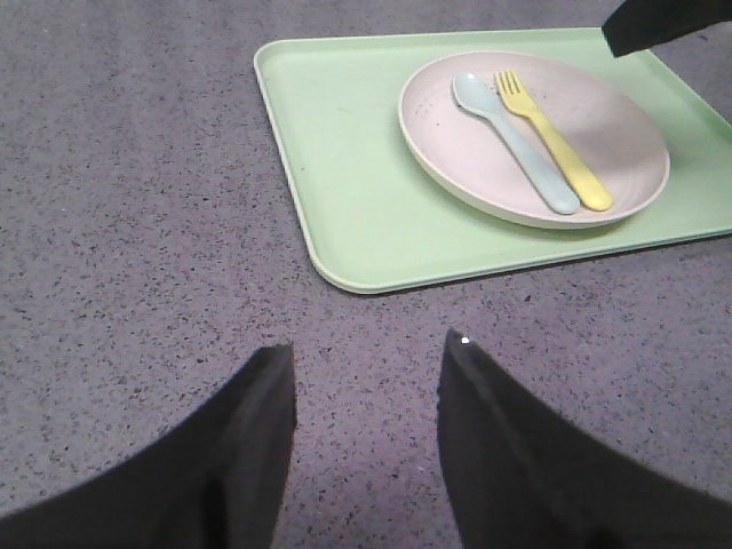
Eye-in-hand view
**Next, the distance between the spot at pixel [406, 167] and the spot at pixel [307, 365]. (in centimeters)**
17.4cm

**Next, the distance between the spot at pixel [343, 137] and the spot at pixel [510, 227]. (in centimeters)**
14.0cm

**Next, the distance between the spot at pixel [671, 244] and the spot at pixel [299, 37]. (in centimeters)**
35.2cm

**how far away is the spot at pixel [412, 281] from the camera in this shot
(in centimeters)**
32.7cm

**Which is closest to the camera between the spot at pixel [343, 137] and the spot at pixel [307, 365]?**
the spot at pixel [307, 365]

